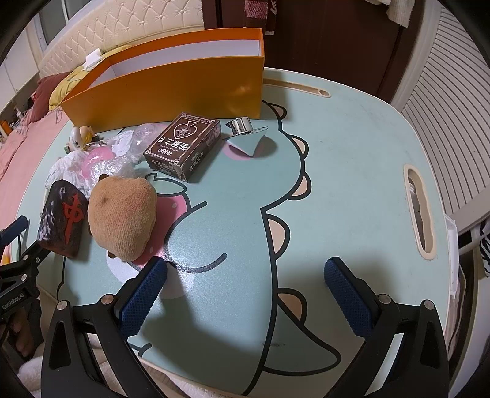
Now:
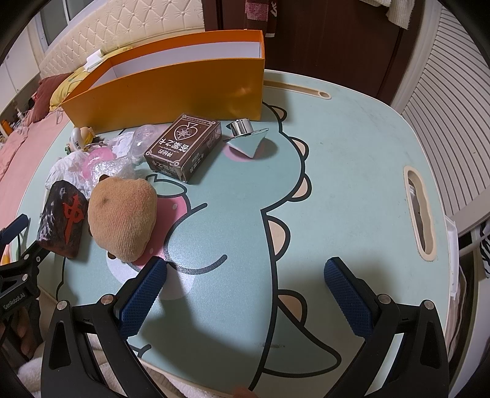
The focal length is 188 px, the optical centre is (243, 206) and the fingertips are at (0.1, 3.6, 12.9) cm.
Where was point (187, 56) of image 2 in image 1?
[186, 54]
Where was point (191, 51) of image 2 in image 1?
[190, 49]
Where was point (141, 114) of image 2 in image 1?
[140, 113]
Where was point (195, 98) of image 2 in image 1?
[194, 97]
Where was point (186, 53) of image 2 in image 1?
[185, 51]
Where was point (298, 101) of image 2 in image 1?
[297, 99]
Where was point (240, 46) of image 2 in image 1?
[240, 44]
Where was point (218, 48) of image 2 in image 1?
[217, 46]
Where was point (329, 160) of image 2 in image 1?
[329, 159]
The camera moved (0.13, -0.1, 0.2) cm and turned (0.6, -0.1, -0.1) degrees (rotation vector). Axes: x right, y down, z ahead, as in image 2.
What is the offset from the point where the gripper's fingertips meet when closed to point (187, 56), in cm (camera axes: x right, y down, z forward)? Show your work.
Match in image 1: (186, 54)
Lens distortion: too large to triangulate
Estimated depth ≈ 19.3 cm
Right of the camera ≈ -7.8 cm
Down from the camera ≈ -21.0 cm
From the fingertips = (right, down, depth) - fingertips = (-7.8, -21.0, 19.3) - (0.1, 3.6, 12.9) = (-7.9, -24.6, 6.4) cm
Between the fingers? no
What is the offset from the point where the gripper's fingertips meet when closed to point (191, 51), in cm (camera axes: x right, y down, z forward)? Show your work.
Match in image 1: (190, 49)
Lens distortion: too large to triangulate
Estimated depth ≈ 18.6 cm
Right of the camera ≈ -7.1 cm
Down from the camera ≈ -21.3 cm
From the fingertips = (right, down, depth) - fingertips = (-7.1, -21.3, 18.6) - (0.1, 3.6, 12.9) = (-7.2, -24.9, 5.7) cm
Between the fingers? no
